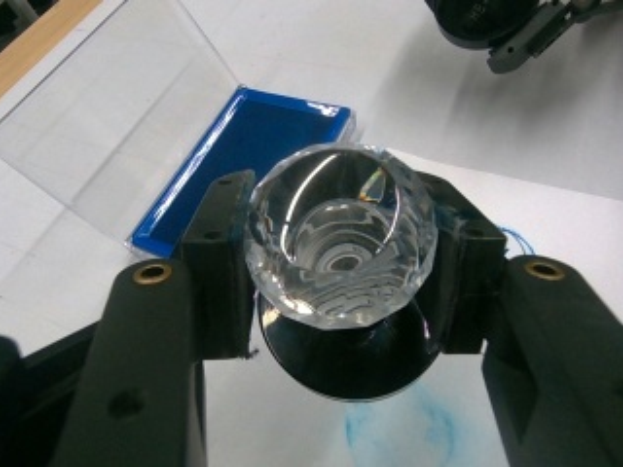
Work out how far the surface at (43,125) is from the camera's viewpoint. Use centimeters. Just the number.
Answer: 20.8
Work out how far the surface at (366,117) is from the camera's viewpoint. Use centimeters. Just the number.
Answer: 28.3
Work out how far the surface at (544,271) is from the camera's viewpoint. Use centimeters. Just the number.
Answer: 7.7
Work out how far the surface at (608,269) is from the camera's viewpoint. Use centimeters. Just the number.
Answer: 20.6
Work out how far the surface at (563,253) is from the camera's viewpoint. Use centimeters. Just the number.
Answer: 21.4
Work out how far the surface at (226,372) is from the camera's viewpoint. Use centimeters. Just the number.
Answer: 20.7
